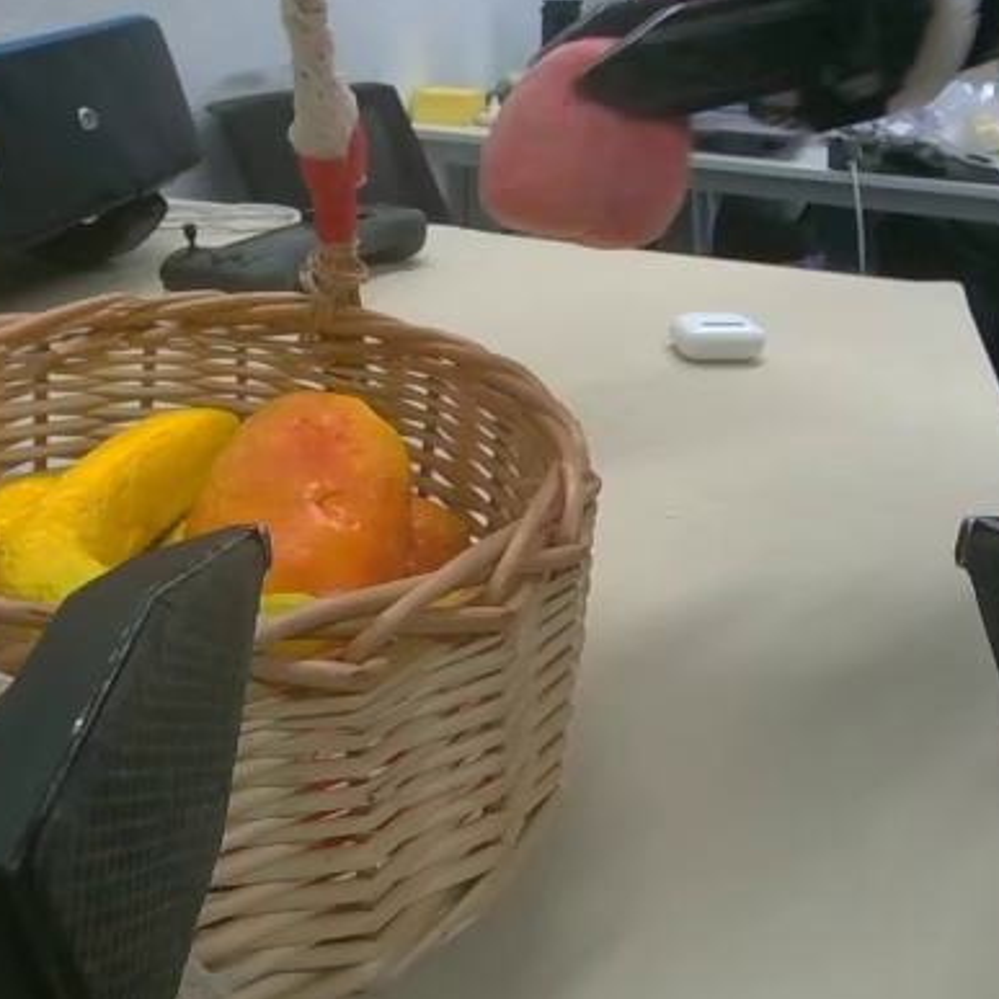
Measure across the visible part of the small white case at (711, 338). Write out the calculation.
True size ~ 5.3 cm
Opposite edges: (672, 338), (762, 338)
Size in pixels = 762 - 672 = 90 px
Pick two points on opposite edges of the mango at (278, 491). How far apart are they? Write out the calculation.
True size ~ 5.3 cm
Opposite edges: (204, 487), (408, 498)
Size in pixels = sqrt((408 - 204)**2 + (498 - 487)**2) = 204 px
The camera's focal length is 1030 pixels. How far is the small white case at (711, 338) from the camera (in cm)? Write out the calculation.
Depth = focal length * true size / size in pixels = 1030 * 5.3 / 90 = 60.7 cm
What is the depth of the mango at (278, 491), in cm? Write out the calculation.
Depth = focal length * true size / size in pixels = 1030 * 5.3 / 204 = 26.8 cm
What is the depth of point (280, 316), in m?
0.34
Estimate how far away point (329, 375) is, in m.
0.34
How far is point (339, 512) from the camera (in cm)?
25.3
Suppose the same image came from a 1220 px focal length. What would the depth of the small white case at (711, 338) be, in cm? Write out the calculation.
Depth = focal length * true size / size in pixels = 1220 * 5.3 / 90 = 71.8 cm
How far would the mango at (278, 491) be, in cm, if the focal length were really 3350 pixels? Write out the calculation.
Depth = focal length * true size / size in pixels = 3350 * 5.3 / 204 = 87.0 cm
